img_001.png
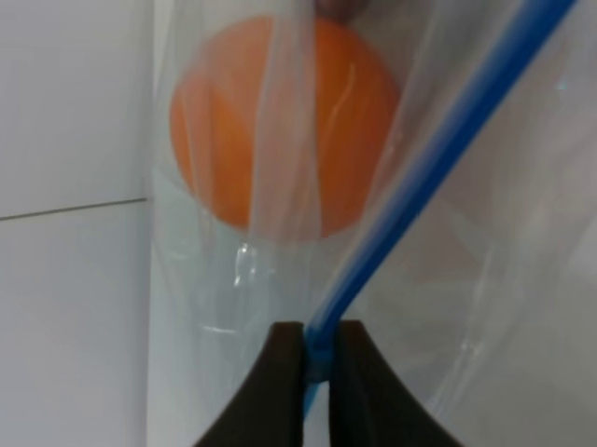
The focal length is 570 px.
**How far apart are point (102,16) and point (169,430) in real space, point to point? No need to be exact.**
10 inches

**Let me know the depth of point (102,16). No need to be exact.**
12 inches

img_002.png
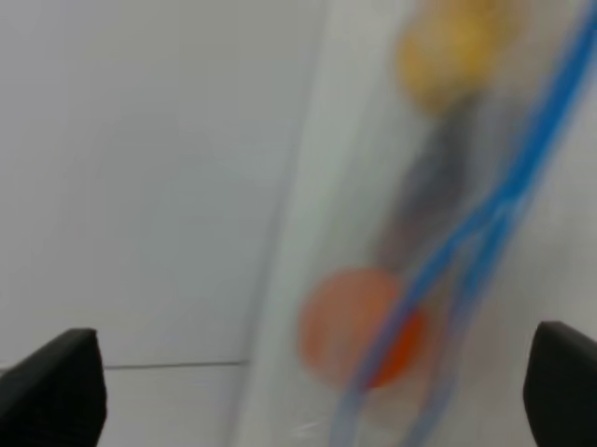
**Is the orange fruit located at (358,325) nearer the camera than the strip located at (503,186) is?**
nope

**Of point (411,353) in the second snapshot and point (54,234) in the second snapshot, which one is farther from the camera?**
point (54,234) in the second snapshot

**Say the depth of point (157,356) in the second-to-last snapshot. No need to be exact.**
14 inches

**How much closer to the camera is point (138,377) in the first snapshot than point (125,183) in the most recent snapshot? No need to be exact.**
4 inches

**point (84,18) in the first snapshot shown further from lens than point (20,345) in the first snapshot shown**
nope

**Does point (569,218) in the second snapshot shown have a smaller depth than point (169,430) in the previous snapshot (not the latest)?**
yep

